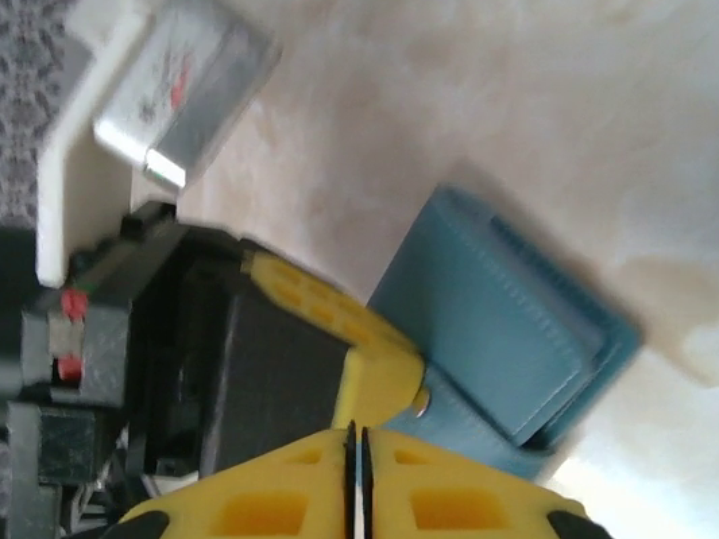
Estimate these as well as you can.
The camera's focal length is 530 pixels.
In this photo, of the spot at pixel (78, 414) and the spot at pixel (547, 346), the one closer to the camera is the spot at pixel (78, 414).
The estimated depth of the spot at pixel (200, 341) from the camera is 0.137 m.
From the lens, the spot at pixel (582, 252) is about 0.149 m away.
